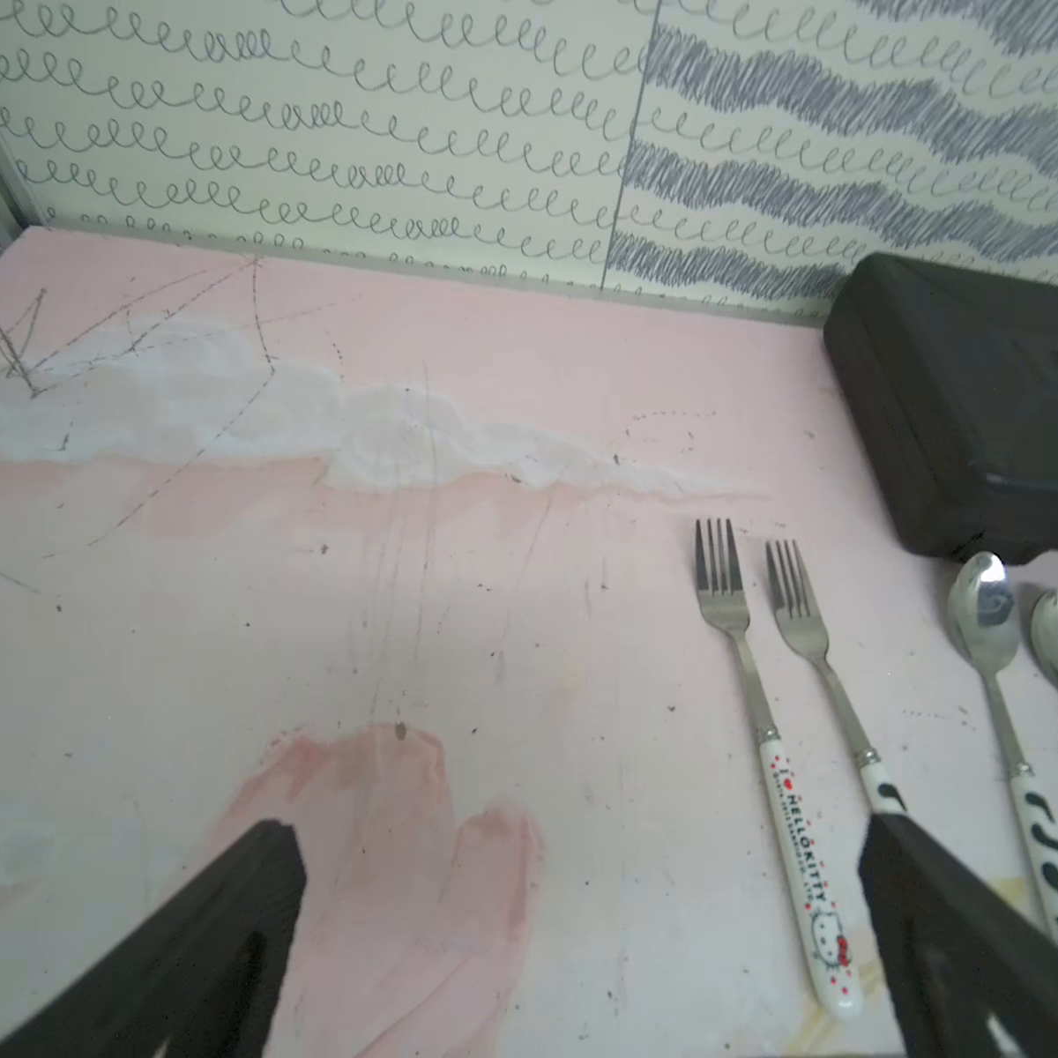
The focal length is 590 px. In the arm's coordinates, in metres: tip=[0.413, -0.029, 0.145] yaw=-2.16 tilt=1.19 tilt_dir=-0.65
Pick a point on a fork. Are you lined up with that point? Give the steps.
Fork: pixel (724, 607)
Spot straight below the gripper: (527, 967)
Gap right in the picture ≈ 0.086 m
Gap up in the picture ≈ 0.134 m
Picture right, in the arm's axes = (cos(yaw), sin(yaw)) = (cos(-2.16), sin(-2.16)) = (-0.556, -0.831)
Picture up, in the arm's axes = (-sin(yaw), cos(yaw)) = (0.831, -0.556)
Move = gap right × picture right + gap up × picture up = 0.086 × (-0.556, -0.831) + 0.134 × (0.831, -0.556) = (0.064, -0.146) m
Target = tip + move = (0.413, -0.029) + (0.064, -0.146) = (0.477, -0.175) m
Distance to move = √(0.064² + (-0.146)²) = 0.159 m
Lined up (within 0.02 m)? 0.159 ≥ 0.02, so no
